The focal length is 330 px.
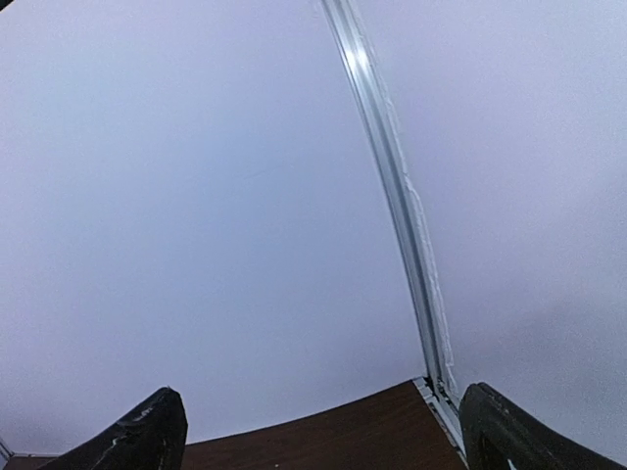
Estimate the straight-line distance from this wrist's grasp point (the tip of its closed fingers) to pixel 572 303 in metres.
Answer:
0.21

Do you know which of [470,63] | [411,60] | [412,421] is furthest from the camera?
[412,421]

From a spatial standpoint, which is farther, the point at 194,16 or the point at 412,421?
the point at 412,421

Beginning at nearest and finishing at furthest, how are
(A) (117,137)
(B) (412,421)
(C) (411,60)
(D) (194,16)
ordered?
(C) (411,60) → (D) (194,16) → (A) (117,137) → (B) (412,421)

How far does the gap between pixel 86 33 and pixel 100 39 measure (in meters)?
0.03

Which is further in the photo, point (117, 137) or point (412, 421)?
point (412, 421)

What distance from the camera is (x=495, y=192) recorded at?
0.26 m

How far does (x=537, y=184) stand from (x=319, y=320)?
398 mm

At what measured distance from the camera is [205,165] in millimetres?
456

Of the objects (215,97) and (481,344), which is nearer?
(481,344)

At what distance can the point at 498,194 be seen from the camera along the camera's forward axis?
255 mm

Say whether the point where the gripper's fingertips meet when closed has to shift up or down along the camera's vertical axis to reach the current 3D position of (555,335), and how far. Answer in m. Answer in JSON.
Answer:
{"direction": "down", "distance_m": 0.030}

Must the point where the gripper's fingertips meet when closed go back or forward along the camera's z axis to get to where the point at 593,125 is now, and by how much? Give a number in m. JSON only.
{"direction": "forward", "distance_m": 0.038}

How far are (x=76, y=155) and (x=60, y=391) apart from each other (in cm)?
49.9

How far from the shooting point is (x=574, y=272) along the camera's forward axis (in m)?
0.18

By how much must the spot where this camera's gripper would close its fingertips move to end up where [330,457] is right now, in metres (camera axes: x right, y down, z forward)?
(0.018, 0.300, 0.349)

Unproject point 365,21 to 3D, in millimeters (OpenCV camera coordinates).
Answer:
(64, -282, 379)

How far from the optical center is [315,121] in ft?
1.51

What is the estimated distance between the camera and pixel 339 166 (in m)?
0.48

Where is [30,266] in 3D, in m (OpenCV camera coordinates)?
(-0.529, 0.063, 0.452)

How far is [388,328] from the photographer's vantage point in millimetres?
536

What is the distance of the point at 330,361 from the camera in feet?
1.76

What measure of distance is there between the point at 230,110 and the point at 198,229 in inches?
7.13

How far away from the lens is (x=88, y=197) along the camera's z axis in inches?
17.48

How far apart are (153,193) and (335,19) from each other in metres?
0.37

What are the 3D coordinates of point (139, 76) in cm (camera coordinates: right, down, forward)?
(-26.8, -23.4, 41.3)
